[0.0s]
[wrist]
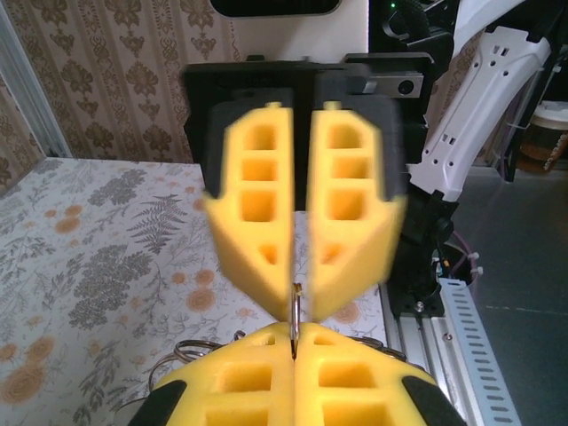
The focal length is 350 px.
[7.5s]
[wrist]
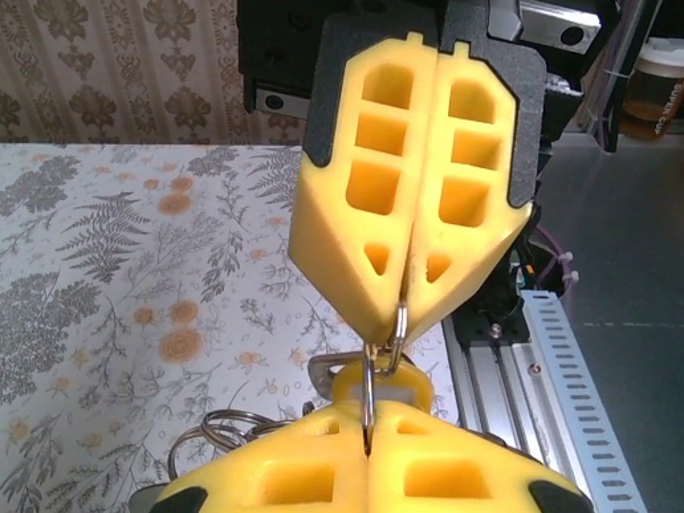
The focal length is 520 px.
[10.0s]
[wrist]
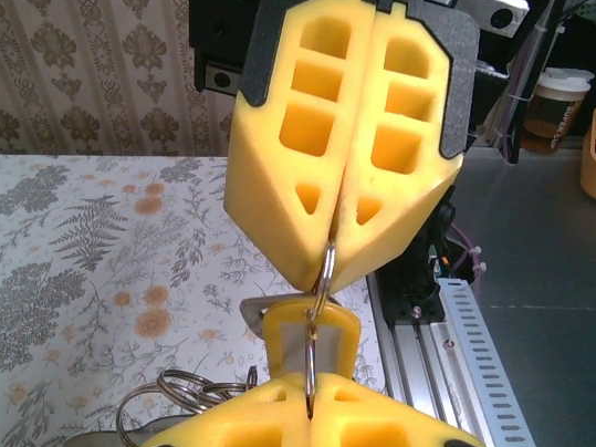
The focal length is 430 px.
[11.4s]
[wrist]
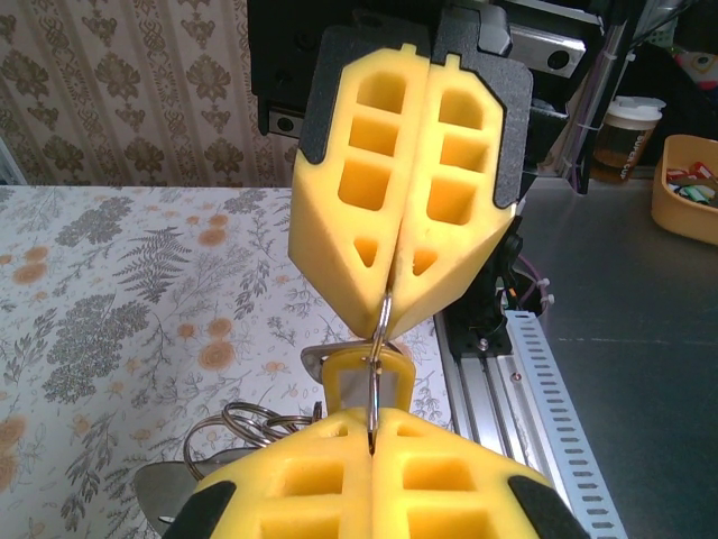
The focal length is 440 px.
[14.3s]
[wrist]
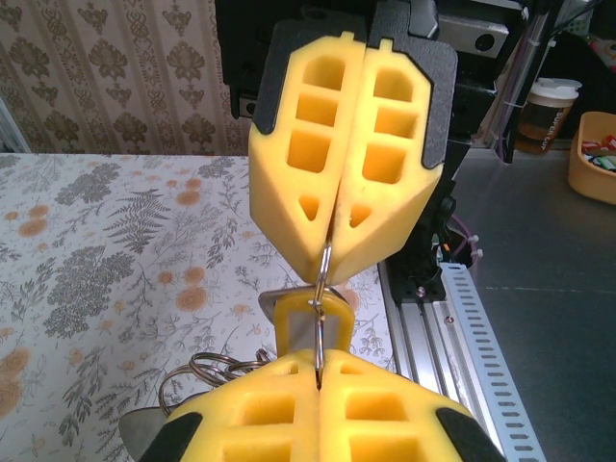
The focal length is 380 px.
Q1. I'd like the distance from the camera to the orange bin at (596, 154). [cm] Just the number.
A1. 73.1

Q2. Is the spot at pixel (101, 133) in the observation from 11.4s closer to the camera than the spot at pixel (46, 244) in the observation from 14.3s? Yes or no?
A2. No.

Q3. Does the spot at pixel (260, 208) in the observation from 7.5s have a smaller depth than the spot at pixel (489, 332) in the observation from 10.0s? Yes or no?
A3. No.

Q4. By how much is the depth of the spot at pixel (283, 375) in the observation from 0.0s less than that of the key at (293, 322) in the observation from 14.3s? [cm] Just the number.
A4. 4.7

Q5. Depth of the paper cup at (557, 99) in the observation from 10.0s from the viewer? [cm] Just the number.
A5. 71.9

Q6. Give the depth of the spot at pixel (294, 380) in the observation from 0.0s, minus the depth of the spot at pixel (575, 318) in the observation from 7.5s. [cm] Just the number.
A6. -46.5

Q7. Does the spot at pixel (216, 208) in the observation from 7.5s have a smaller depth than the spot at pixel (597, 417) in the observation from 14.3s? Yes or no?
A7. No.

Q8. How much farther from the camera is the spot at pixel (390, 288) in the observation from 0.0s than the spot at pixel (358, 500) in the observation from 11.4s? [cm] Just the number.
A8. 44.0

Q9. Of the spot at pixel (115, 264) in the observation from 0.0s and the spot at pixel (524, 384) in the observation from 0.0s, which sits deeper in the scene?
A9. spot at pixel (115, 264) in the observation from 0.0s

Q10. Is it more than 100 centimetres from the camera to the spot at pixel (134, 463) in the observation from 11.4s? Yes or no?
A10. No.

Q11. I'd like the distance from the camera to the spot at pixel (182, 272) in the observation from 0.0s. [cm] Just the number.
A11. 52.9

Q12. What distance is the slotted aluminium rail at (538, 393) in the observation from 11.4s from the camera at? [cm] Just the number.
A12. 47.1

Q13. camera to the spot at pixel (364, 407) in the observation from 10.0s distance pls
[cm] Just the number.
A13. 7.3

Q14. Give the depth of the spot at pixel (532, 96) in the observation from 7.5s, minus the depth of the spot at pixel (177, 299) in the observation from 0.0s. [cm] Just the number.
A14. -37.7

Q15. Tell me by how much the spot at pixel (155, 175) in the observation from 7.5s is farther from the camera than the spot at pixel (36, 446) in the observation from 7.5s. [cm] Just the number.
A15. 26.0

